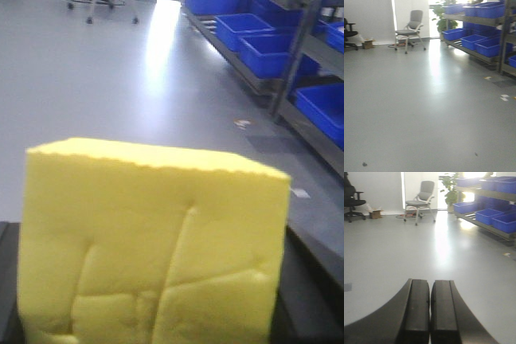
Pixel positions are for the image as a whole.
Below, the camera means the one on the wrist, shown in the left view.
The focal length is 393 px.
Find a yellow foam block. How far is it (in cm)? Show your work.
Location: (153, 231)
Opposite edges: (20, 238), (282, 258)
Size in the image = √((282 - 20)² + (258 - 238)²) = 263 px
Physical size ≈ 5.3 cm
Depth = focal length · physical size / size in the image = 393 · 5.3 / 263 = 7.9 cm
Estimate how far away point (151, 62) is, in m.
3.100
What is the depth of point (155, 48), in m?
3.384
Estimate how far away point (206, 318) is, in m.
0.080
